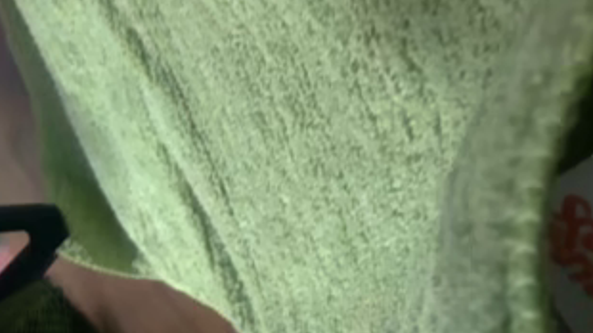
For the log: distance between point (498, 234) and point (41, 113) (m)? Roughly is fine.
Approx. 0.26 m
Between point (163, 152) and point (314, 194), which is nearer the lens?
Point (314, 194)
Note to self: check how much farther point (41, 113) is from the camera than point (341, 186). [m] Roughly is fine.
Approx. 0.16 m
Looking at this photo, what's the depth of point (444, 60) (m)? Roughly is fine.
Approx. 0.09 m
